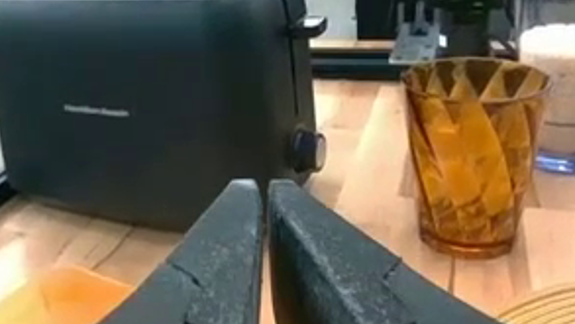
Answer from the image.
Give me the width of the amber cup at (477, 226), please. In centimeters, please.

7.1

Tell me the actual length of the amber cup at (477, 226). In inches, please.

5.2

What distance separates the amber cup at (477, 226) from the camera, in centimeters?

40.6

